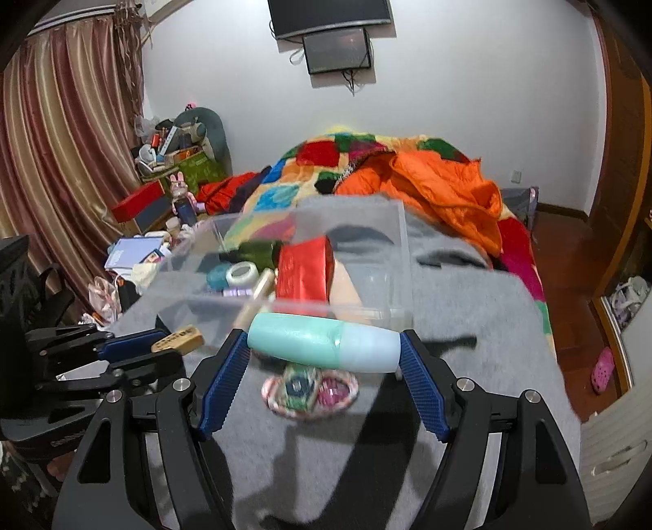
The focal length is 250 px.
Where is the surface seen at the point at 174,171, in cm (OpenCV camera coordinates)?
(-103.4, -69.8, 145.9)

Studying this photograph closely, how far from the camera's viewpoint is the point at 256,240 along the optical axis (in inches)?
12.22

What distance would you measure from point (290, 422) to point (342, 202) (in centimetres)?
36.6

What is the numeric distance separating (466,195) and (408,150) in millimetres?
435

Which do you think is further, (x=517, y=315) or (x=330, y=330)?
(x=517, y=315)

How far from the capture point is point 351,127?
1.50m

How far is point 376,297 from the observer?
248 mm

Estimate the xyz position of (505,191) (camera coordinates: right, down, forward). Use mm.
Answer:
(1231, -528, 1288)

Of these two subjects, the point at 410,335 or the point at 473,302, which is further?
the point at 473,302

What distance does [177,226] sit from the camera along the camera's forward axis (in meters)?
1.04

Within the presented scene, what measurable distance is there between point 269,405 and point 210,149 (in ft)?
6.27

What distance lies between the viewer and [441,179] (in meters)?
0.44

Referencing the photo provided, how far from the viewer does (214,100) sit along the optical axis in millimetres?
1483

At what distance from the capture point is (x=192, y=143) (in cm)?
156.8

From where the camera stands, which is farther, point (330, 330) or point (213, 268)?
point (213, 268)

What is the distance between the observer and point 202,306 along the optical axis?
0.610 ft

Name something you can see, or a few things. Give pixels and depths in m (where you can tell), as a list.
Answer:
- orange jacket (440, 192): 0.413 m
- grey blanket (469, 326): 0.193 m
- braided ring (326, 411)
- mint green bottle (324, 344): 0.105 m

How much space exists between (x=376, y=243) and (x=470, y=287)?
120mm
